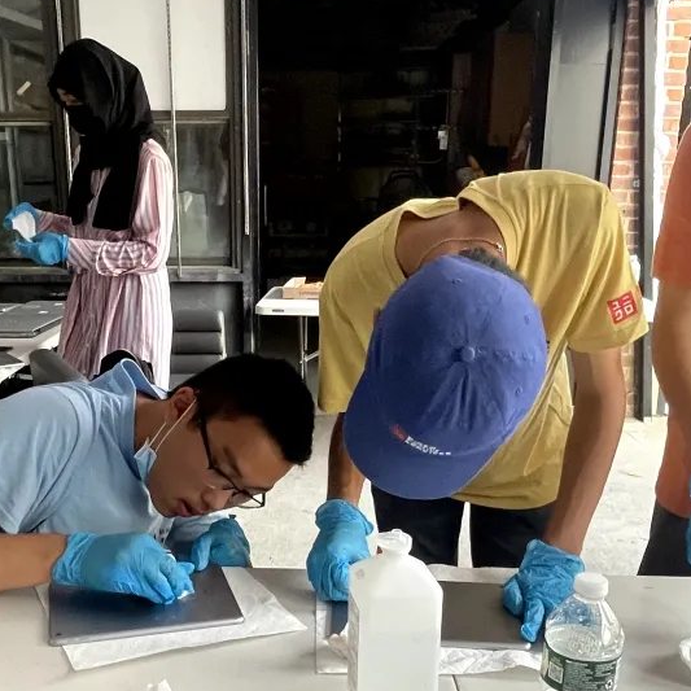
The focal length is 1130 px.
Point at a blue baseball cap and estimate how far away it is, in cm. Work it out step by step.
Position in the image: (445, 377)
Edge pixels: (388, 491), (497, 274)
Size in pixels = sqrt((497 - 388)**2 + (491 - 274)**2) = 243 px
Physical size ~ 24.4 cm
Depth = focal length * physical size / size in pixels = 1130 * 24.4 / 243 = 113.5 cm
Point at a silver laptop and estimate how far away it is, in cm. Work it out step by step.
Position in the image: (464, 619)
Edge pixels: (329, 613), (516, 621)
Size in pixels = sqrt((516 - 329)**2 + (621 - 613)**2) = 187 px
Physical size ~ 21.3 cm
Depth = focal length * physical size / size in pixels = 1130 * 21.3 / 187 = 128.7 cm
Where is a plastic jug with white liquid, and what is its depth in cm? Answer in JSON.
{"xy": [393, 641], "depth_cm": 106.6}
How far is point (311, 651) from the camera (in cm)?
122.5
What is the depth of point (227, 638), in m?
1.239
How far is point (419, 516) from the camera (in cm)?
173.5
